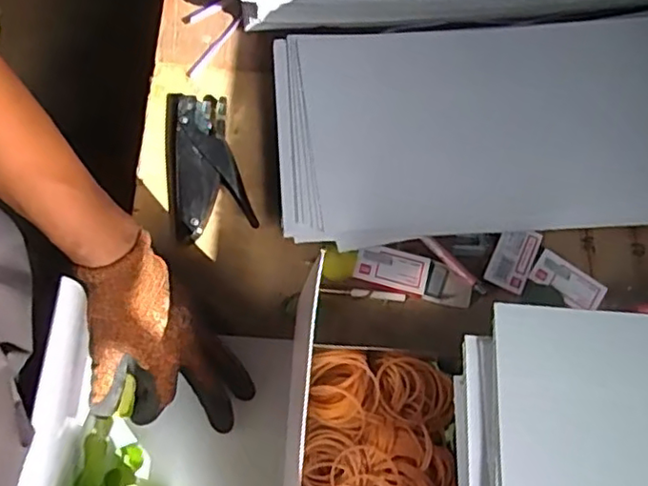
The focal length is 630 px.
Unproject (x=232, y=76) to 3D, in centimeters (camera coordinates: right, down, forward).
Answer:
(-10.1, -18.4, 69.4)

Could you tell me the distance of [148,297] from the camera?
458mm

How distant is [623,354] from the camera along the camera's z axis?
392mm

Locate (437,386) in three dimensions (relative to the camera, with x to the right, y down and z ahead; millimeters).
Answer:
(91, 115, 501)

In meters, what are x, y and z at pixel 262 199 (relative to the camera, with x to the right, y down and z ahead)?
(-0.062, -0.043, 0.628)

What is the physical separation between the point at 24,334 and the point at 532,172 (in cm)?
48.6

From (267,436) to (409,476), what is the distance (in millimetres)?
122

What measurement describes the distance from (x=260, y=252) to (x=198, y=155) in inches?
4.52

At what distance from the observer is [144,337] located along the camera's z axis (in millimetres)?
456

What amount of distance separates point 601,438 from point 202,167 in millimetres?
422

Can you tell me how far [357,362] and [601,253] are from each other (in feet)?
0.963

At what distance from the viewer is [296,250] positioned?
609mm

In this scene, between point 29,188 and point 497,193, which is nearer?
point 29,188

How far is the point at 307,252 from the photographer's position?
1.987ft

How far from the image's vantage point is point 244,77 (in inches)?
27.17

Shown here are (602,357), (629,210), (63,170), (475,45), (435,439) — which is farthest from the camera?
(475,45)

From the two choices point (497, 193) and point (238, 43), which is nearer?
point (497, 193)

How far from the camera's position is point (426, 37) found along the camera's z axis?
674 millimetres

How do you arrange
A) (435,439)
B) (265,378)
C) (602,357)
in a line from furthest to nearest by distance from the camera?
(265,378)
(435,439)
(602,357)

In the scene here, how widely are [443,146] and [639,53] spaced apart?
222mm

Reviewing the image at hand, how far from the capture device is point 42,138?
43.3 centimetres

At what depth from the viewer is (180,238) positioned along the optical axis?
0.614m
